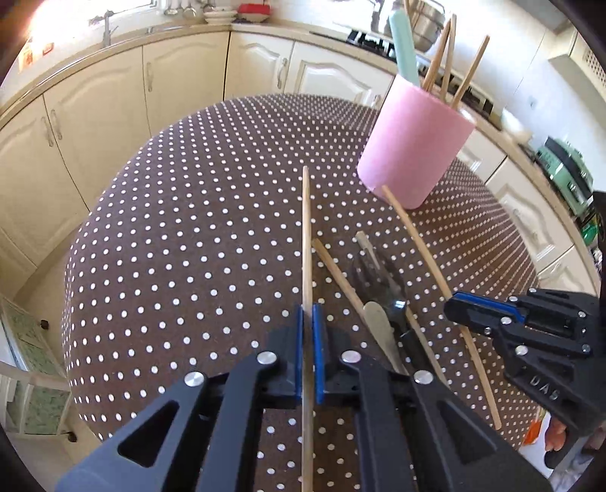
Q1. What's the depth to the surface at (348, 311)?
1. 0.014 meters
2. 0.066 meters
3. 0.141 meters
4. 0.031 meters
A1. 3

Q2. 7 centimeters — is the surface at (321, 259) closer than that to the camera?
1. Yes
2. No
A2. 2

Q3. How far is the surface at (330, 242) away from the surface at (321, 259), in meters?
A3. 0.017 meters

